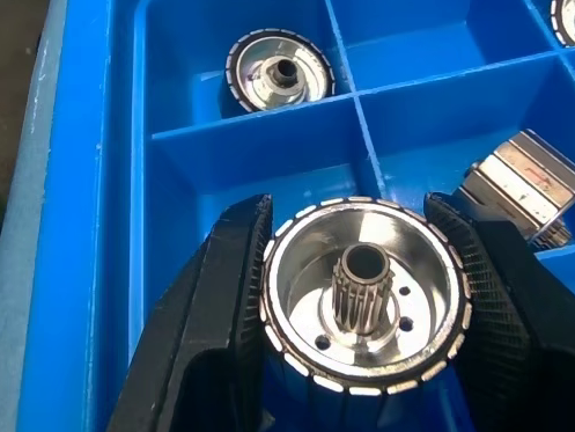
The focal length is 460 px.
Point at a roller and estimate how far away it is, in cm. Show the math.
Location: (363, 295)
Edge pixels: (282, 384), (430, 225)
Size in pixels = sqrt((430 - 282)**2 + (384 - 225)**2) = 217 px
True size ~ 3.8 cm
Depth = focal length * true size / size in pixels = 460 * 3.8 / 217 = 8.1 cm
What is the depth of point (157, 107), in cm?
13.2
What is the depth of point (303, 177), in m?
0.15
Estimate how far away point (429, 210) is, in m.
0.09
